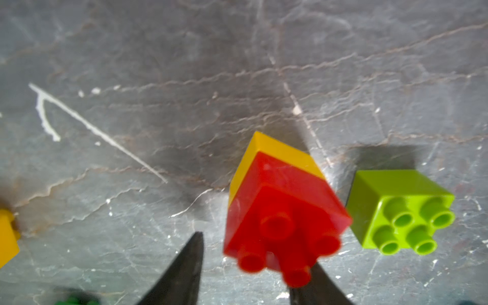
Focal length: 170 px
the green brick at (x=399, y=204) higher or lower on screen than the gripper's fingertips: higher
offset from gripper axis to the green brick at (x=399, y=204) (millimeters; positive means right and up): 68, 32
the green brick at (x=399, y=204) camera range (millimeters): 75
